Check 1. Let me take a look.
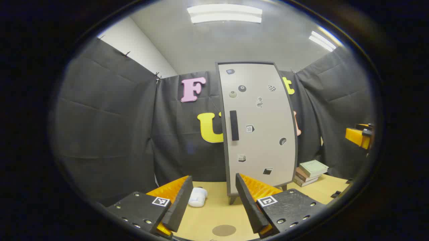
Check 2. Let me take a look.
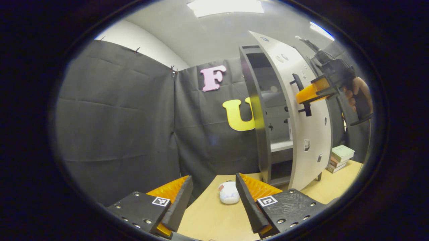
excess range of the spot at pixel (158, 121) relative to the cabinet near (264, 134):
47.1 centimetres
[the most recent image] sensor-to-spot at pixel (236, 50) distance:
204.1 centimetres
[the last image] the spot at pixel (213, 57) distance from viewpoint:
236.1 centimetres
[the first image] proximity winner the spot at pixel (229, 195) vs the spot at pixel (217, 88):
The spot at pixel (229, 195)
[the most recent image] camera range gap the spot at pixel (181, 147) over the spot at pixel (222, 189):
51.1 centimetres
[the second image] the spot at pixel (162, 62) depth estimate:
156.4 centimetres
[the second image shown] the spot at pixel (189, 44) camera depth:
181.3 centimetres
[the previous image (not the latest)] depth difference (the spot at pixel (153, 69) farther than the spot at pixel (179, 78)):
45.5 centimetres
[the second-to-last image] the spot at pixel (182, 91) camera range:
116.7 centimetres
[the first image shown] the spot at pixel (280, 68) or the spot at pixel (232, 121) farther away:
The spot at pixel (280, 68)
